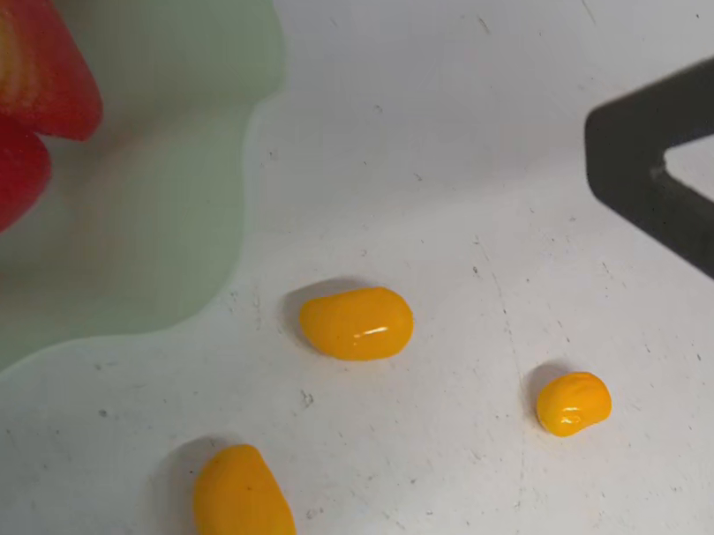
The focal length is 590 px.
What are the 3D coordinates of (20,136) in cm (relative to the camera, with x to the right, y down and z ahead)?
(-8.2, -3.0, 20.0)

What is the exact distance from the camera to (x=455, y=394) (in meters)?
0.247

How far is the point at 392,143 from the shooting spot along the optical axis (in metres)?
0.281

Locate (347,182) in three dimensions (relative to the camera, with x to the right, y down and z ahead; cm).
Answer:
(-0.1, -3.2, 26.5)

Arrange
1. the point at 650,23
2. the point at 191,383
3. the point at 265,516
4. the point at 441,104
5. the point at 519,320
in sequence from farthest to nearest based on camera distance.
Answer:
the point at 650,23 > the point at 441,104 > the point at 519,320 > the point at 191,383 > the point at 265,516

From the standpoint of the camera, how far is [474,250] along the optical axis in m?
0.277

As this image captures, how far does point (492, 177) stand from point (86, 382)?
18.4cm

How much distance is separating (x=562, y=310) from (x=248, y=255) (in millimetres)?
145

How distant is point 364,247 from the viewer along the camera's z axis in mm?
257

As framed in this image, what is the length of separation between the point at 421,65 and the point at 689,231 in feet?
0.739

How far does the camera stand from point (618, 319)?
297 millimetres

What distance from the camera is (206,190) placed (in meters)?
0.185

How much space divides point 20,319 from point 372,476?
0.365ft

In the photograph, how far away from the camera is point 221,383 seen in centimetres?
21.8

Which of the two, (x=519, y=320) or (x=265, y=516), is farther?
(x=519, y=320)

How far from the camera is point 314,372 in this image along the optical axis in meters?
0.229

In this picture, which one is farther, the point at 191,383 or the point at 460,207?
the point at 460,207

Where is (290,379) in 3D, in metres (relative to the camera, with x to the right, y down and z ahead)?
(-0.021, 0.038, 0.226)

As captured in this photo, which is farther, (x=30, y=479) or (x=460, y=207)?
(x=460, y=207)

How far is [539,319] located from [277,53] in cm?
15.5

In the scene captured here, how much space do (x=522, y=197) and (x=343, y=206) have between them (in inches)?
3.81

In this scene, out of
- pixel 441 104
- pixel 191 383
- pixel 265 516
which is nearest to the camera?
pixel 265 516

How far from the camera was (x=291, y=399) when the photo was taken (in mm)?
223
